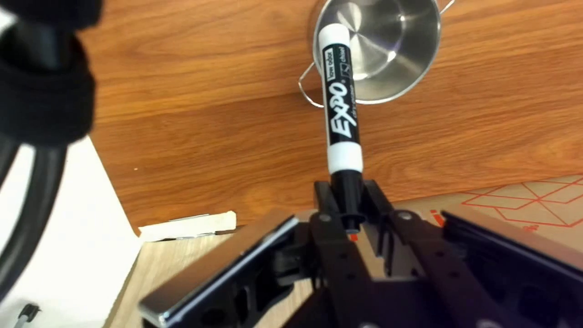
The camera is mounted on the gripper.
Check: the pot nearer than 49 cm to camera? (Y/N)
Y
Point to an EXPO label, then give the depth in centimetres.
(339, 100), 17.6 cm
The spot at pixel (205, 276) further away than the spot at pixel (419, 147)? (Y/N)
N
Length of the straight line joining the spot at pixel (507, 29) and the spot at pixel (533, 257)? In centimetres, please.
around 28.9 cm
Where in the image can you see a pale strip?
(189, 227)
